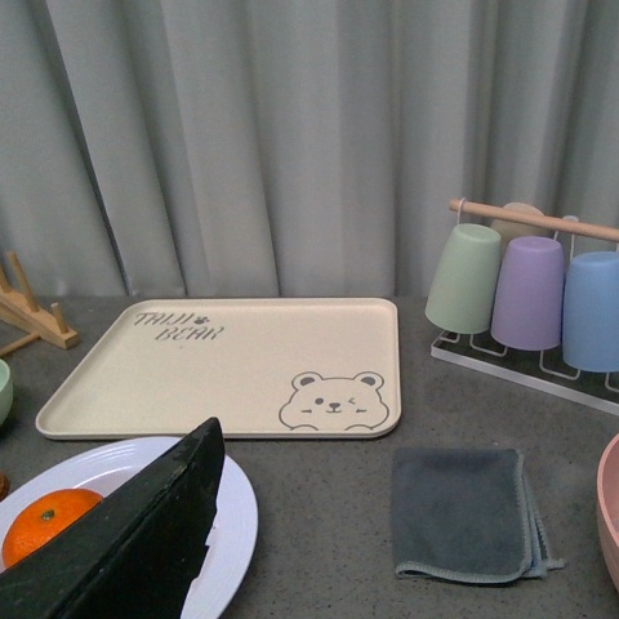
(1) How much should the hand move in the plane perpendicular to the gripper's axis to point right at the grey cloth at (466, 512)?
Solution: right 6.2 cm and down 28.9 cm
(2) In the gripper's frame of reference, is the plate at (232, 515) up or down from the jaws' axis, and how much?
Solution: down 26.8 cm
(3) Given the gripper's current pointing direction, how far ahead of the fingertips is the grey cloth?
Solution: 21.4 cm
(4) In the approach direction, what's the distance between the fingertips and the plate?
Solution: 19.4 cm
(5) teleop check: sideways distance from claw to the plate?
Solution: left 12.6 cm
